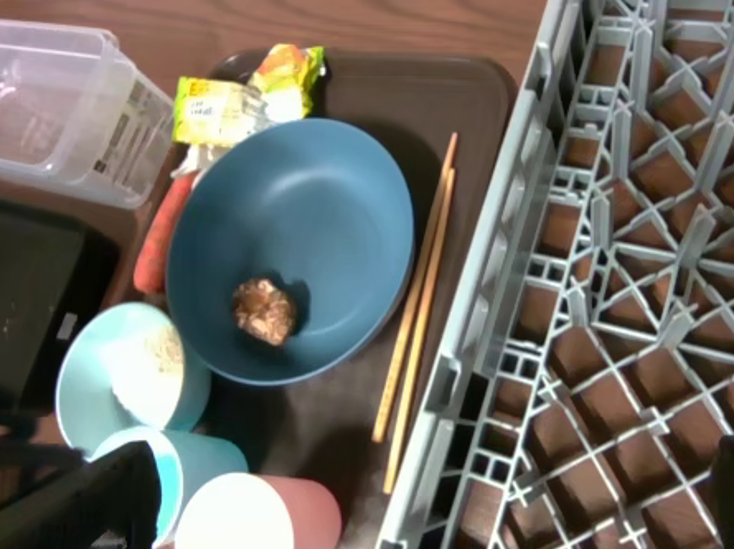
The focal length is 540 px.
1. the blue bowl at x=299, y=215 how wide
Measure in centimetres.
20.0
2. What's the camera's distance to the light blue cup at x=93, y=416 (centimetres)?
42.6
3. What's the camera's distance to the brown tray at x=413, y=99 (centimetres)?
44.5
